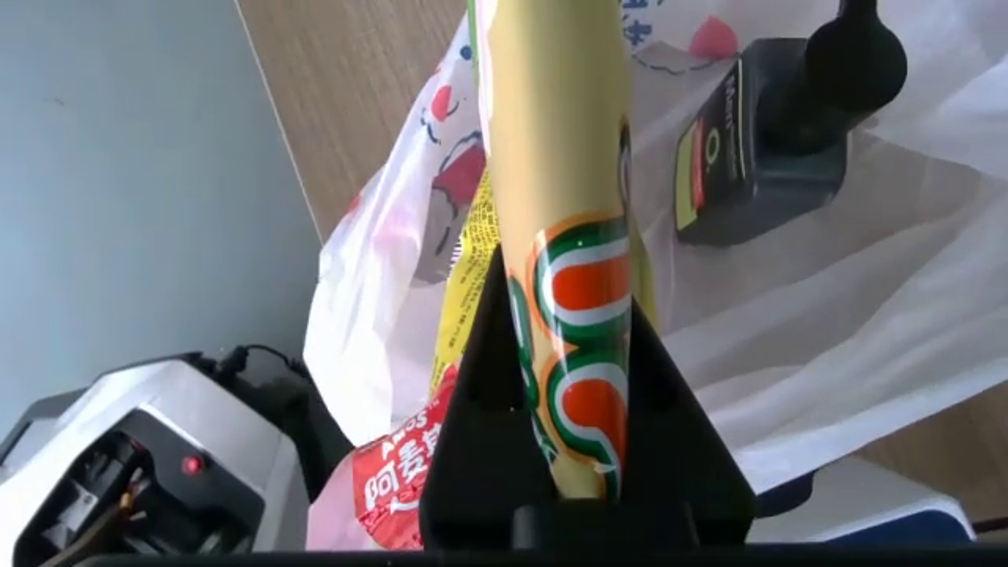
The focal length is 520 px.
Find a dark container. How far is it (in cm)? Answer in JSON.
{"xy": [756, 150], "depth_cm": 19.2}
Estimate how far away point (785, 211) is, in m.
0.210
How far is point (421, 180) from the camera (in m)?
0.190
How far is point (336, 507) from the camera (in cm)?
12.6
